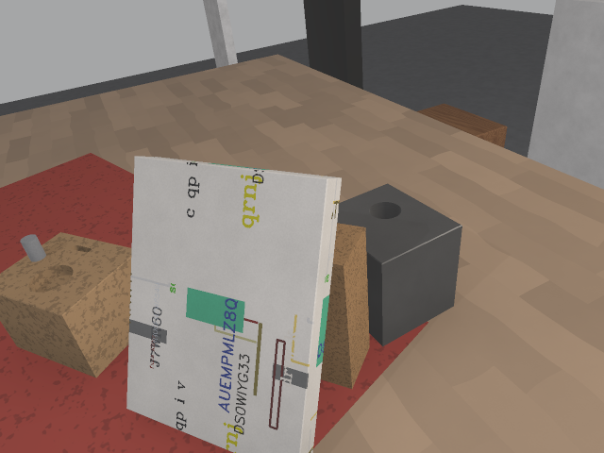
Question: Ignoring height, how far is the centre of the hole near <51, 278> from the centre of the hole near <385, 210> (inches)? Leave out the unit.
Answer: 8.2

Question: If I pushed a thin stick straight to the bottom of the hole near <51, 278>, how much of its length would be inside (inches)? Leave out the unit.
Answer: 0.3

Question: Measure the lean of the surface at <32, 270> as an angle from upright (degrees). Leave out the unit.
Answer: 89

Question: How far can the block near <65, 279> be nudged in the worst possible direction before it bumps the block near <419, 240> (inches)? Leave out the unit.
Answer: 4.5

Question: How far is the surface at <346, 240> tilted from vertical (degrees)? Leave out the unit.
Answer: 90

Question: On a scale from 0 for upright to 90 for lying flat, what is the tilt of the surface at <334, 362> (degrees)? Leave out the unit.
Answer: 0

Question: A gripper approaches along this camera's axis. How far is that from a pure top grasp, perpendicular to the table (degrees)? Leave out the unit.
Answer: 57

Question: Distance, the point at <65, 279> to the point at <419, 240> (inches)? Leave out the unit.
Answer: 8.6

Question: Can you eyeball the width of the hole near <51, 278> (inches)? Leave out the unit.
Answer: 1.0

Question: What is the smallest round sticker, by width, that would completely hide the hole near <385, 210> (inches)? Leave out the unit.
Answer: 0.8

